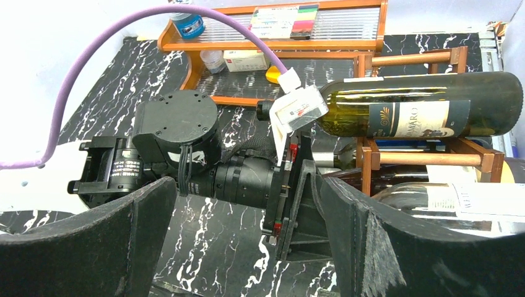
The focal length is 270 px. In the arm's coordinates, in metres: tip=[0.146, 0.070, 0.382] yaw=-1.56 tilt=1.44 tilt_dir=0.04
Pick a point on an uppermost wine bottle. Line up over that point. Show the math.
Uppermost wine bottle: at (464, 104)
Going straight down, the gripper lands at: (312, 273)
Error right in the picture: about 0.196 m
Error up in the picture: about 0.124 m
Picture right, in the arm's axes = (cos(yaw), sin(yaw)) = (cos(-1.56), sin(-1.56)) = (0.011, -1.000)
Picture up, in the arm's axes = (-sin(yaw), cos(yaw)) = (1.000, 0.011)
Move = error right * picture right + error up * picture up = 0.196 * (0.011, -1.000) + 0.124 * (1.000, 0.011) = (0.126, -0.195) m
Target = tip + move = (0.146, 0.070) + (0.126, -0.195) = (0.272, -0.125) m
Distance to move = sqrt(0.126^2 + (-0.195)^2) = 0.232 m
Already lined up (within 0.02 m)? 0.232 >= 0.02, so no
